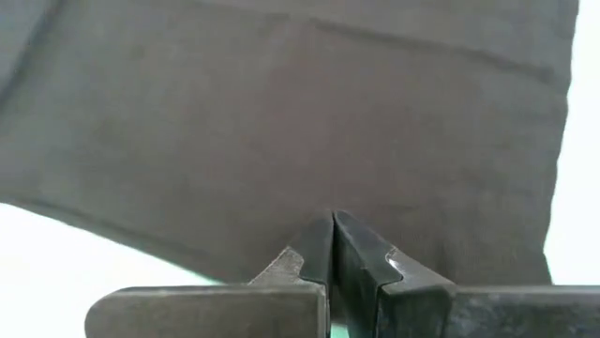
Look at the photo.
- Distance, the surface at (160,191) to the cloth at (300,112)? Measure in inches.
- 2.7 in
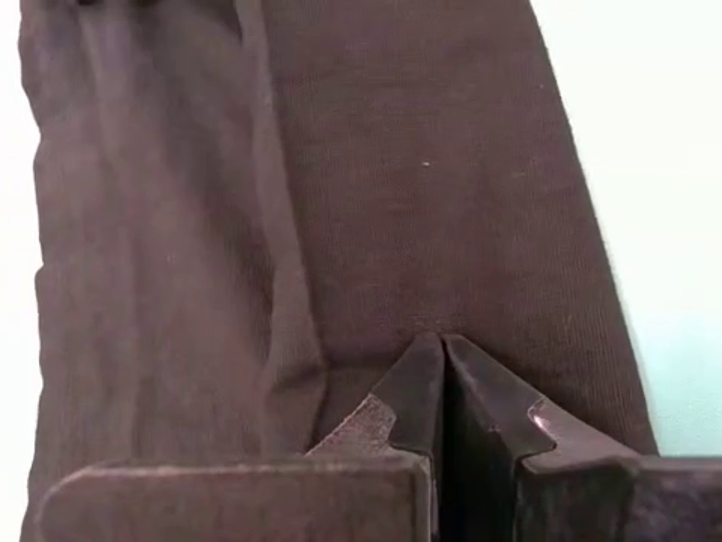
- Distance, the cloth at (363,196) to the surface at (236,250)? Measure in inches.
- 1.7 in
